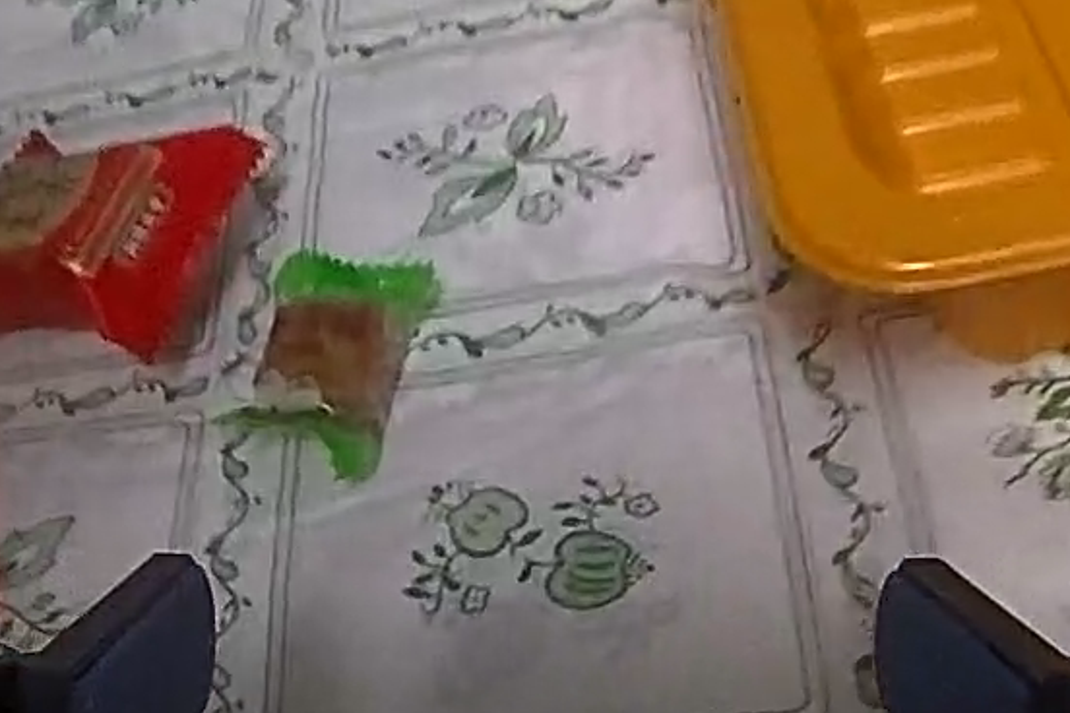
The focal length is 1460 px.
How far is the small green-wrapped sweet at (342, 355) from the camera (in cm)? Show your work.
True size ≈ 2.4 cm
Edge pixels: (272, 329), (400, 378)
Size in pixels = sqrt((400 - 272)^2 + (378 - 329)^2) = 137 px
Depth = focal length * true size / size in pixels = 1460 * 2.4 / 137 = 25.6 cm
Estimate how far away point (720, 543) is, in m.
0.219
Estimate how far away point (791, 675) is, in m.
0.202
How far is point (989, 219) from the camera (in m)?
0.173
